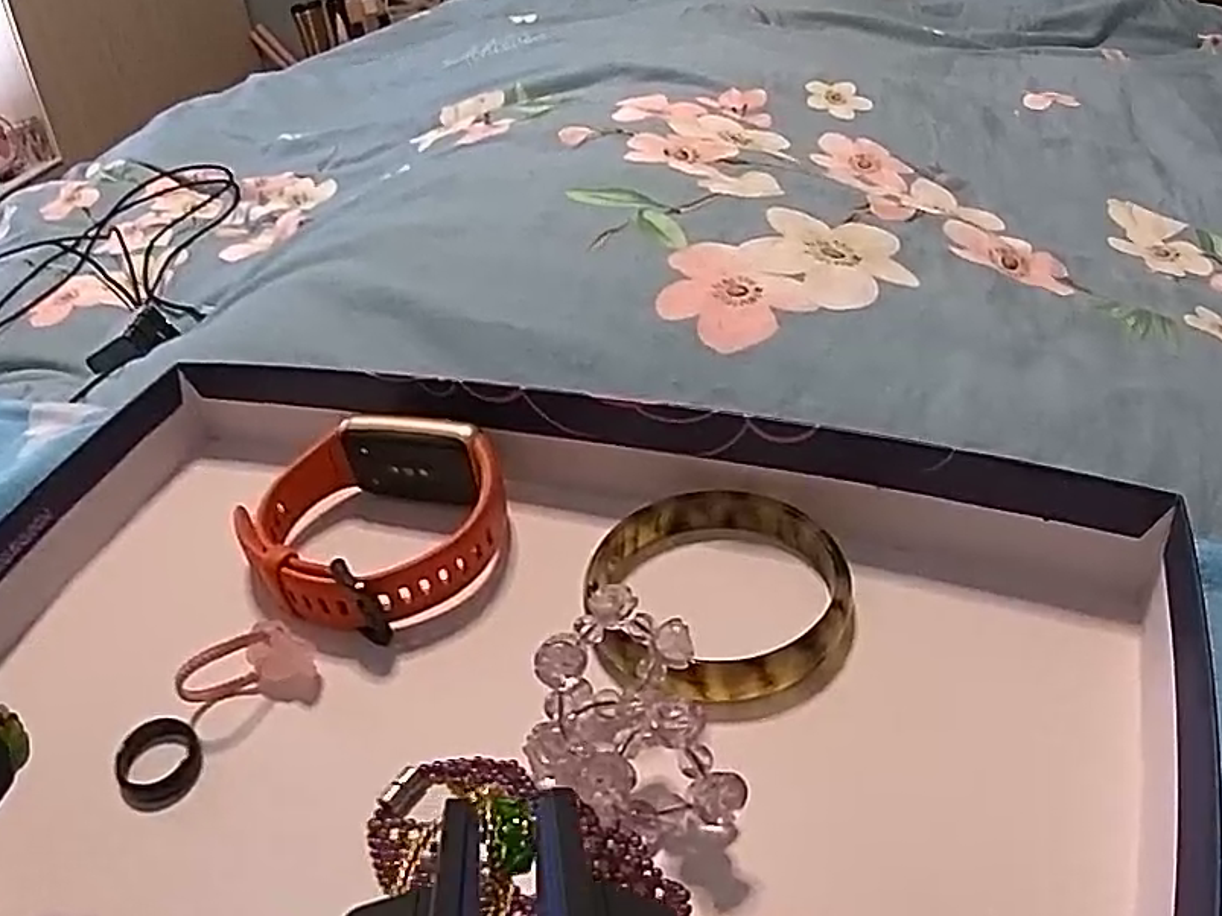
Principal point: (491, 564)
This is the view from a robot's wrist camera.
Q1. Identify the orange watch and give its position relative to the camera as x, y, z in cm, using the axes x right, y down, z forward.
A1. [-3.5, -3.9, 25.2]

